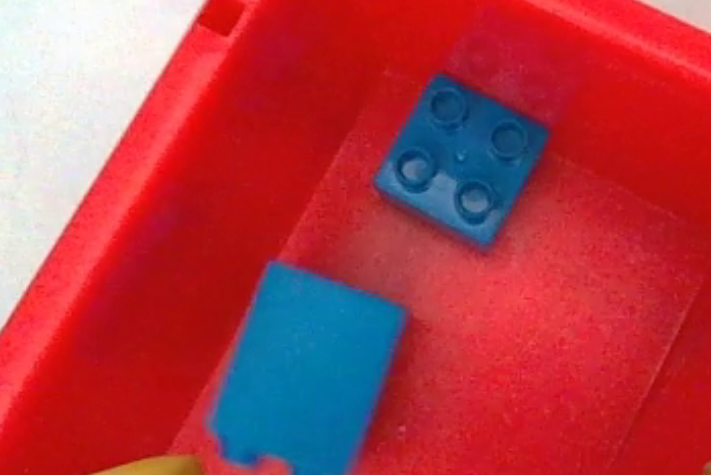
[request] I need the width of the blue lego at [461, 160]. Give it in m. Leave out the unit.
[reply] 0.031
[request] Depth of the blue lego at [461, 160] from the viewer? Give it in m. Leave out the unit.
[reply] 0.187
